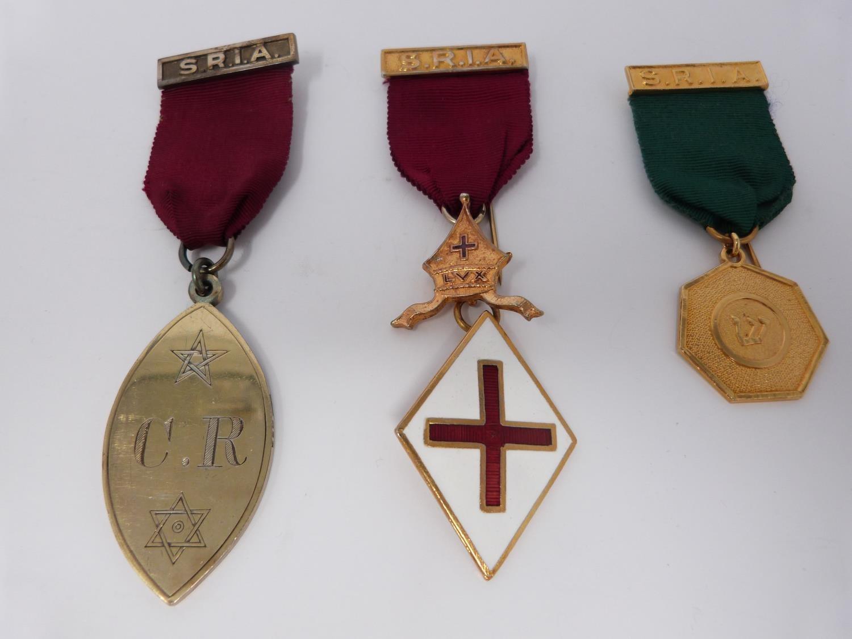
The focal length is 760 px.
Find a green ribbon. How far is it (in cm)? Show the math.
Location: (715, 155)
Edges: (635, 94), (781, 208)
Span in pixels = sqrt((781 - 635)^2 + (208 - 94)^2) = 185 px
True span ≈ 4.6 cm
Depth = focal length * true span / span in pixels = 760 * 4.6 / 185 = 18.9 cm
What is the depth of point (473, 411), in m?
0.161
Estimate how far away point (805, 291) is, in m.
0.180
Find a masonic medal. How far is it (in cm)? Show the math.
Location: (201, 354)
Edges: (167, 601), (239, 42)
Span in pixels = sqrt((239 - 167)^2 + (601 - 42)^2) = 564 px
True span ≈ 12.4 cm
Depth = focal length * true span / span in pixels = 760 * 12.4 / 564 = 16.7 cm
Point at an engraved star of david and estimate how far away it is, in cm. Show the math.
Location: (177, 528)
Edges: (161, 547), (208, 508)
Span in pixels = sqrt((208 - 161)^2 + (547 - 508)^2) = 61 px
True span ≈ 1.3 cm
Depth = focal length * true span / span in pixels = 760 * 1.3 / 61 = 16.2 cm
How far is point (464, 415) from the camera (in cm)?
16.0
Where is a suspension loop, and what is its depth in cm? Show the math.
Location: (213, 264)
Edges: (178, 258), (233, 255)
Span in pixels = sqrt((233 - 178)^2 + (258 - 255)^2) = 55 px
True span ≈ 1.3 cm
Depth = focal length * true span / span in pixels = 760 * 1.3 / 55 = 18.0 cm
